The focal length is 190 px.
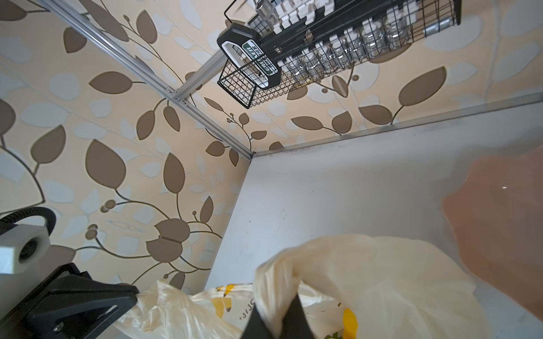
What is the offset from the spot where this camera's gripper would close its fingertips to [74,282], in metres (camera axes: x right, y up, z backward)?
(-0.225, -0.071, -0.116)

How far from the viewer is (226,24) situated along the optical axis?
467 millimetres

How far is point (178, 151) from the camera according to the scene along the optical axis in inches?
31.21

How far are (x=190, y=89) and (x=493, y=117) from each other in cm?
84.4

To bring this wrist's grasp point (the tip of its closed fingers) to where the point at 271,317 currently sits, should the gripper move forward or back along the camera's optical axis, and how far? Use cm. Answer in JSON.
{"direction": "back", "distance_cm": 2.8}

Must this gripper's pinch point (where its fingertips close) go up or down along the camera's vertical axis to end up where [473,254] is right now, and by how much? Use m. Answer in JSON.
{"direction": "down", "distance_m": 0.084}

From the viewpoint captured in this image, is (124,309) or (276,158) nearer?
(124,309)

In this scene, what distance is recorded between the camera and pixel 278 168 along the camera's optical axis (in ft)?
2.638

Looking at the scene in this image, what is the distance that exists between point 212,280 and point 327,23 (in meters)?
0.838

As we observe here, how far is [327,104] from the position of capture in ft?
1.941

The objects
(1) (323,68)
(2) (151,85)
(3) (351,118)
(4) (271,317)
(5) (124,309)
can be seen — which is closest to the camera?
(4) (271,317)

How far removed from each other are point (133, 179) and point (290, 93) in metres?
0.622

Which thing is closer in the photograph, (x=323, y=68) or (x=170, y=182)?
(x=323, y=68)

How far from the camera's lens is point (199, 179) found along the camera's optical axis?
849 millimetres

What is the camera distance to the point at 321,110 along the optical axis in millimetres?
619

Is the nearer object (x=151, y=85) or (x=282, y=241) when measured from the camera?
(x=282, y=241)

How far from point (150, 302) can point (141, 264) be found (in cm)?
59.7

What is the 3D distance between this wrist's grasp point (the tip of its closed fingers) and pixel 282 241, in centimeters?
55.4

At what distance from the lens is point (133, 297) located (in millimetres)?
212

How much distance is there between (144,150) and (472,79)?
3.202 feet

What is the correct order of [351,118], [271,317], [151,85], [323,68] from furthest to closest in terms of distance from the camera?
[151,85]
[351,118]
[323,68]
[271,317]

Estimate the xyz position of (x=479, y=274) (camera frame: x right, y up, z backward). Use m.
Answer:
(0.294, -0.151, -0.277)

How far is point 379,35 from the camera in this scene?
0.246 metres

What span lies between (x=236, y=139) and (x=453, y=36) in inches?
32.22

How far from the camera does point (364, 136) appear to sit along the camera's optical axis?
603 mm

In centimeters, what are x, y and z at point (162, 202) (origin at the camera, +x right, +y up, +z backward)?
(-45.1, -13.8, -73.7)

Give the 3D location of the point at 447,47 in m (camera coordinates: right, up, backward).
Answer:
(0.336, 0.221, -0.377)
